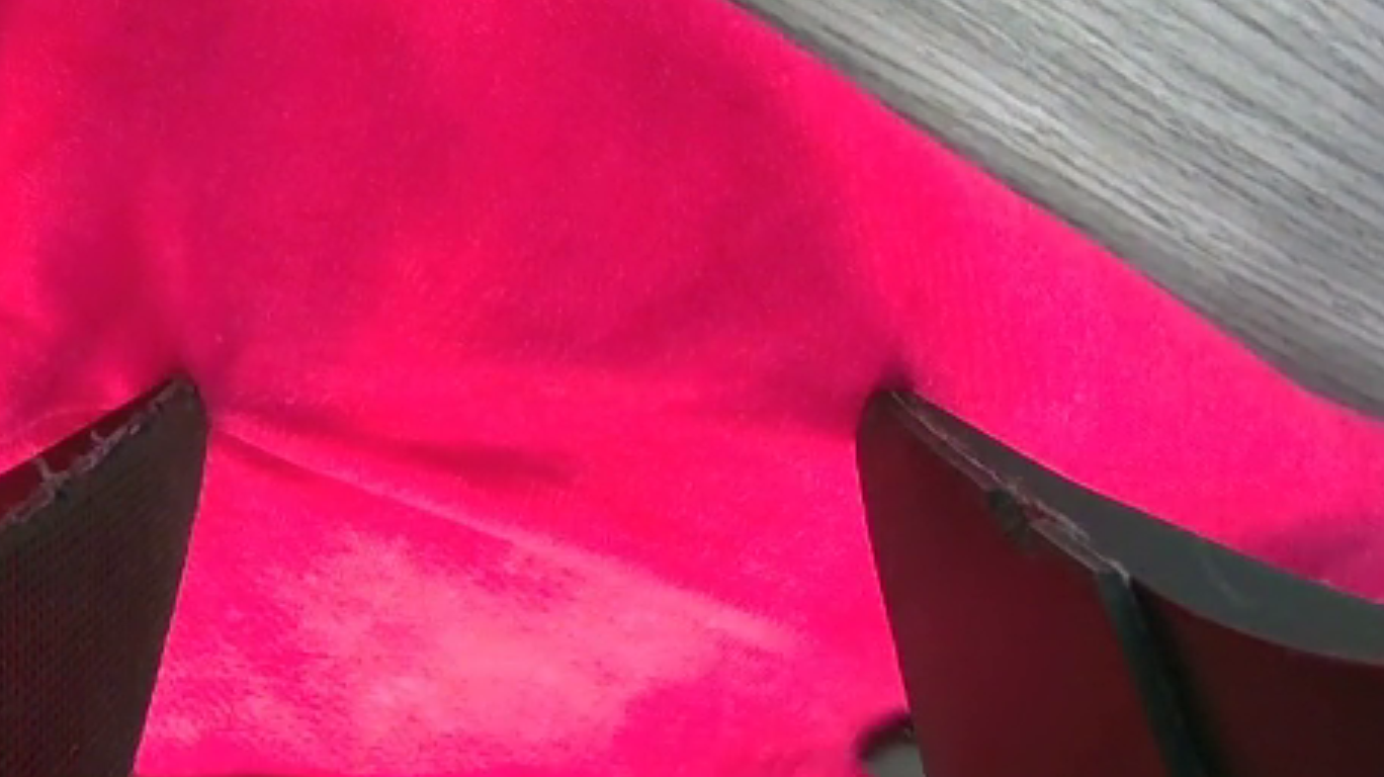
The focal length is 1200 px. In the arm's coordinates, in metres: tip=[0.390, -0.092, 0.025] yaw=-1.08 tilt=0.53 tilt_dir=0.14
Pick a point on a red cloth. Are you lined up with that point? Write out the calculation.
Red cloth: at (156, 59)
Where the gripper would land: (540, 415)
Gap right in the image ≈ -0.041 m
Gap up in the image ≈ 0.046 m
Image right, in the arm's axes = (cos(yaw), sin(yaw)) = (cos(-1.08), sin(-1.08)) = (0.471, -0.882)
Image up, in the arm's axes = (-sin(yaw), cos(yaw)) = (0.882, 0.471)
Move = gap right × image right + gap up × image up = -0.041 × (0.471, -0.882) + 0.046 × (0.882, 0.471) = (0.021, 0.058) m
New position = tip + move = (0.390, -0.092) + (0.021, 0.058) = (0.411, -0.034) m
Distance to move = √(0.021² + 0.058²) = 0.062 m
Lined up (within 0.02 m)? 0.062 ≥ 0.02, so no
